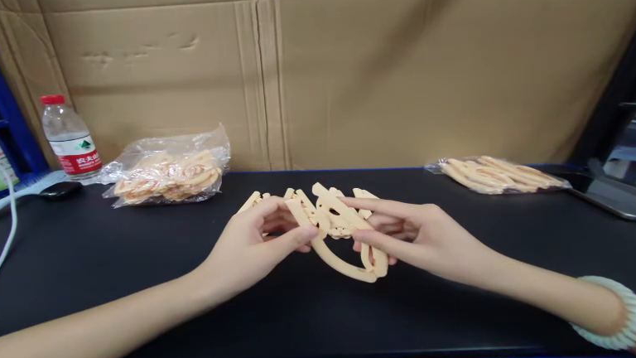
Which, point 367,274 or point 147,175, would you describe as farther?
point 147,175

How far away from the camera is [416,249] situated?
255 millimetres

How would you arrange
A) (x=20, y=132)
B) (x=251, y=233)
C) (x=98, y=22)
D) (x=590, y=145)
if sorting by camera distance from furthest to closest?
(x=590, y=145), (x=20, y=132), (x=98, y=22), (x=251, y=233)

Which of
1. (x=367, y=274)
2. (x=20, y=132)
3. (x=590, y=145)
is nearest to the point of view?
(x=367, y=274)

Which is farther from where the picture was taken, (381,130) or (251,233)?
(381,130)

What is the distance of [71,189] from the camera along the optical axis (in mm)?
431

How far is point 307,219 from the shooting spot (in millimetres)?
274

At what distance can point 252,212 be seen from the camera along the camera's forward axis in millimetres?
254

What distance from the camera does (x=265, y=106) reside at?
0.485m

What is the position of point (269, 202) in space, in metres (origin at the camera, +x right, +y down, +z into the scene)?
(-0.050, 0.029, 0.266)

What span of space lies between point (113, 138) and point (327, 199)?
0.512 meters

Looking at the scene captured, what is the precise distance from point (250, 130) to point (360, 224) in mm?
350

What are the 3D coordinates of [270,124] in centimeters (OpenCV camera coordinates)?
(-9.7, -14.5, 50.8)

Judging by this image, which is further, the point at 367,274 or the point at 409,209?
the point at 367,274

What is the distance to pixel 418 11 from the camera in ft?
1.319

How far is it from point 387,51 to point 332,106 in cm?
15.1

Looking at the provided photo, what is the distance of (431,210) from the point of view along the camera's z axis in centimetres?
25.9

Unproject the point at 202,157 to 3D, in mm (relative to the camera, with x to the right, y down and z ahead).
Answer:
(-219, -51, 468)

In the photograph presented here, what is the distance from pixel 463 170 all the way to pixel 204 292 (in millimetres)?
530

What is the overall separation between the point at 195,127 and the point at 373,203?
41.5 centimetres

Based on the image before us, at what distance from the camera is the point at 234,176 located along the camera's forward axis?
1.790 feet

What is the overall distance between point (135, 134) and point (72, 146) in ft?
0.369

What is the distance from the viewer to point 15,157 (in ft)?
1.409
